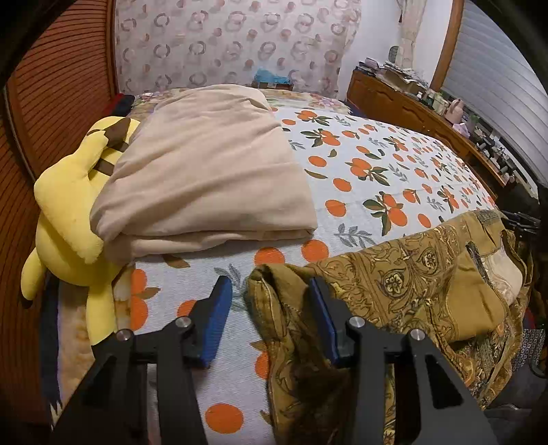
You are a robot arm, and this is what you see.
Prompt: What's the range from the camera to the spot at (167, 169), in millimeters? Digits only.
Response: 138

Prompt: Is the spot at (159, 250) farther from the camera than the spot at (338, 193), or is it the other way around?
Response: spot at (338, 193)

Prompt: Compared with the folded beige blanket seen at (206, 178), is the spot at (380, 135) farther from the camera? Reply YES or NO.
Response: YES

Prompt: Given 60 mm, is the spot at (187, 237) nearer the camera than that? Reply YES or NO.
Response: NO

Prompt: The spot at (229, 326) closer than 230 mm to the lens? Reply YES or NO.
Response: YES

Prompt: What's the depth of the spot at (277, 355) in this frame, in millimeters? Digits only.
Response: 100

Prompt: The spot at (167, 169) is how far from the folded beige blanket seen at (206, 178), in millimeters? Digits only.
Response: 36

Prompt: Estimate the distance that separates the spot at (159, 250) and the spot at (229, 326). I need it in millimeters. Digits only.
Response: 67

